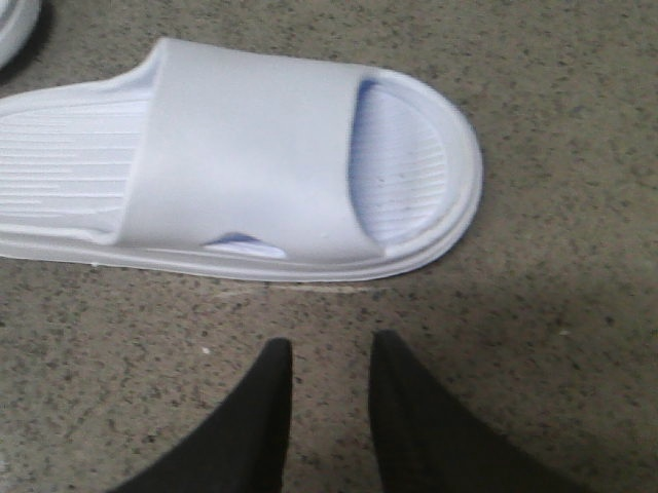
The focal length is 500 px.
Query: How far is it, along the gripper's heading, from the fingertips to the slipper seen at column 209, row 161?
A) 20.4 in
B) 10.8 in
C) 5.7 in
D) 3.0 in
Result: D
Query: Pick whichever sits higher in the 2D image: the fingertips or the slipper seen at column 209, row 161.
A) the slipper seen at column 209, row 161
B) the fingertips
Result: A
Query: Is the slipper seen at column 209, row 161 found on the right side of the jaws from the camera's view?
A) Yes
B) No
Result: B
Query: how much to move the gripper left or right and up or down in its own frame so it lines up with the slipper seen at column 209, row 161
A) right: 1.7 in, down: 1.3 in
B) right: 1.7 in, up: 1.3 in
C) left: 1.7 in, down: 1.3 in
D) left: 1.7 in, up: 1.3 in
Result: D
